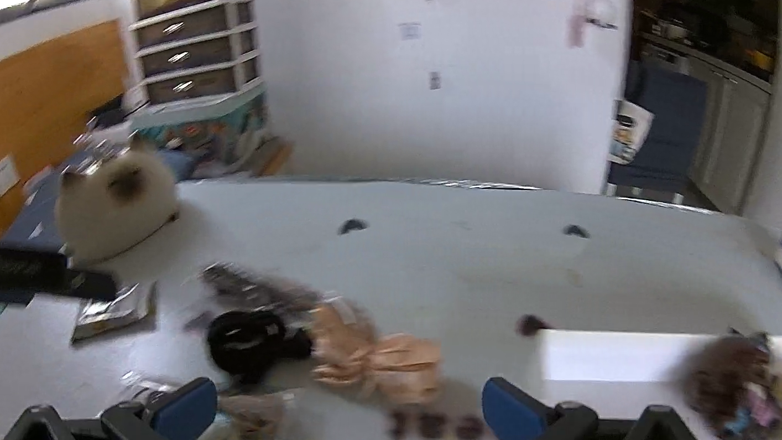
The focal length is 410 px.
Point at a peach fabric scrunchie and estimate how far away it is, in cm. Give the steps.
Location: (400, 365)
Endpoints: (313, 338), (439, 373)
Apparent size = √((439 - 313)² + (373 - 338)²) = 131 px
Real size ≈ 9.2 cm
Depth = focal length × real size / apparent size = 410 × 9.2 / 131 = 28.8 cm
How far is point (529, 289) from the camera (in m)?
0.359
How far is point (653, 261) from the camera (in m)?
0.373
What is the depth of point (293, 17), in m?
1.080
